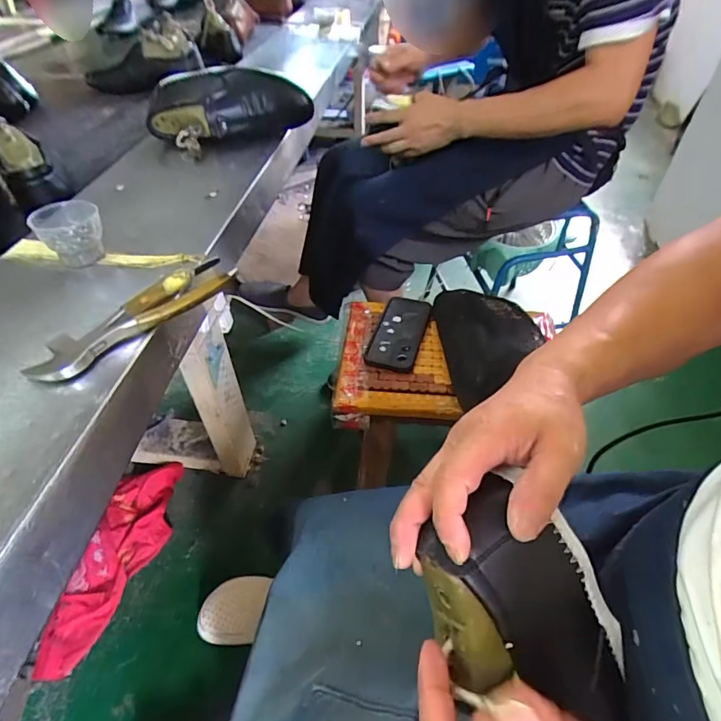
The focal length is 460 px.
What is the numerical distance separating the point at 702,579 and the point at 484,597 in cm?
12.5

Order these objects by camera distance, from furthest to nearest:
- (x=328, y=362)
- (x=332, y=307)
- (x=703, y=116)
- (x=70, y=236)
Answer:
1. (x=703, y=116)
2. (x=328, y=362)
3. (x=332, y=307)
4. (x=70, y=236)

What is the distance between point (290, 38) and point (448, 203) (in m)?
0.760

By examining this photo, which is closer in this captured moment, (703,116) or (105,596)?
(105,596)

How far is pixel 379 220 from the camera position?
956mm

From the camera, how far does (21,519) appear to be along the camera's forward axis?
0.969 feet

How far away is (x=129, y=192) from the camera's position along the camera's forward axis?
0.631 meters

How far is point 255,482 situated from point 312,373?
1.283 ft

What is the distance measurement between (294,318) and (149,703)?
981mm

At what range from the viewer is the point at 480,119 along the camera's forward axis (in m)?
0.847

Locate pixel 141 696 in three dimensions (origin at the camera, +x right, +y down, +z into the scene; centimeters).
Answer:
(-38.7, 59.4, 80.8)

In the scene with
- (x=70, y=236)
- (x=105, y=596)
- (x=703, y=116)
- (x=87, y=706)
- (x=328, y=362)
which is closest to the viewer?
(x=70, y=236)

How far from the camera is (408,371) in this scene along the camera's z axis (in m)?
0.704

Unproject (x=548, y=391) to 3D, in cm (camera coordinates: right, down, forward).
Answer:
(11.9, 2.0, 29.0)

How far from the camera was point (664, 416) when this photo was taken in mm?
489

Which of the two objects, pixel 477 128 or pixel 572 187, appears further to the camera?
pixel 572 187

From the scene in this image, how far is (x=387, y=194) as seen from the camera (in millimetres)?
955

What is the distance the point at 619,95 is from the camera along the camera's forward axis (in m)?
0.761

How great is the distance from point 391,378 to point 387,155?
1.735ft

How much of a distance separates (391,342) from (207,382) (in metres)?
0.349

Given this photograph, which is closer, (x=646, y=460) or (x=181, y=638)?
(x=646, y=460)

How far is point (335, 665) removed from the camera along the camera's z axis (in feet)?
1.345

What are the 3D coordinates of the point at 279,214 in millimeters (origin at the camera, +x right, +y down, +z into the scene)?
(-322, -578, 1808)
